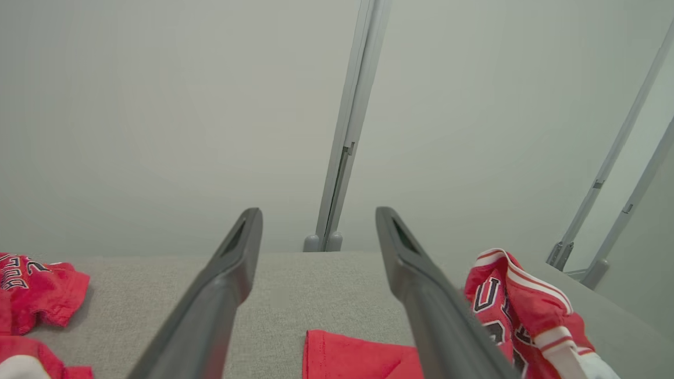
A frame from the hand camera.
Operator: What's the camera depth reading for pixel (594, 218)?
Robot: Roughly 106 cm.
Operator: Does pixel (600, 63) or pixel (387, 352) sit farther from the camera?
Robot: Pixel (600, 63).
Operator: If I'm looking through this camera, how far away is pixel (599, 87)?
Robot: Roughly 87 cm.
Operator: Along the viewing direction, how far away is pixel (414, 129)?
Robot: Roughly 74 cm.
Operator: Quick sanity check: pixel (524, 332) more than 50 cm out from the camera? Reply YES or NO.
Robot: NO.
